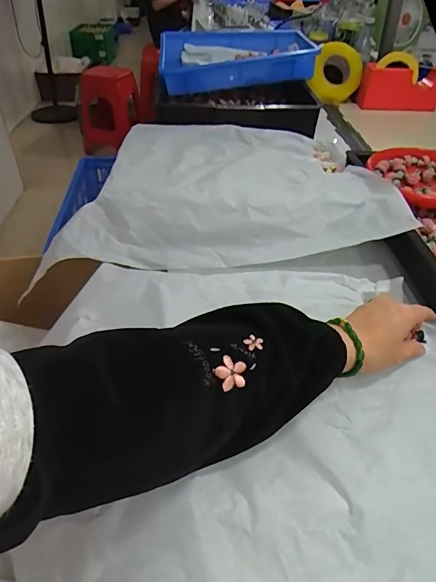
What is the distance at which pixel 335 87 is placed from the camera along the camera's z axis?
1181 mm

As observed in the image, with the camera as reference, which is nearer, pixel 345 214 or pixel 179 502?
pixel 179 502

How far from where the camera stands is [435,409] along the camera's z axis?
0.36 meters

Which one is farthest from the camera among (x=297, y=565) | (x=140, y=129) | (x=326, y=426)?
(x=140, y=129)

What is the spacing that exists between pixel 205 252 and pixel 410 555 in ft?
1.34

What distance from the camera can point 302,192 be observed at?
1.999 feet

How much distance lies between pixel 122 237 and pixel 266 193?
0.22 meters

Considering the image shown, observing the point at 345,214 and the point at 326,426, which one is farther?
the point at 345,214

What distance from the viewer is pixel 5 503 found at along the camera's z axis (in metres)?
0.18

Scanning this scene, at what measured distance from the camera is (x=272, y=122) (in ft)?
2.70

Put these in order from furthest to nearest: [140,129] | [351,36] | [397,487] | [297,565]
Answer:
[351,36] → [140,129] → [397,487] → [297,565]

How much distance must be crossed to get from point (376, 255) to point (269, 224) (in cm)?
16.0

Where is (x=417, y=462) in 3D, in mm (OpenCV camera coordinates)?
(160, 137, 323)

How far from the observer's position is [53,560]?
10.89 inches

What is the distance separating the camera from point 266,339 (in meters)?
0.31

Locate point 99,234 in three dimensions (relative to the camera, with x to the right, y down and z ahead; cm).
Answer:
(-16.6, -7.9, 56.4)

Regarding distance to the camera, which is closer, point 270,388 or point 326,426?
point 270,388

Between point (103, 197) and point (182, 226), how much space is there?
0.12m

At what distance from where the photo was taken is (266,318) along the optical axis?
0.33 m

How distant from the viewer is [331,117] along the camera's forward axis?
108.7 centimetres

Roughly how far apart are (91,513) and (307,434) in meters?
0.18

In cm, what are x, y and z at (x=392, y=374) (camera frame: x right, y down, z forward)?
(17.2, 8.2, 39.9)

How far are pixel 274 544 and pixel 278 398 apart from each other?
100 millimetres
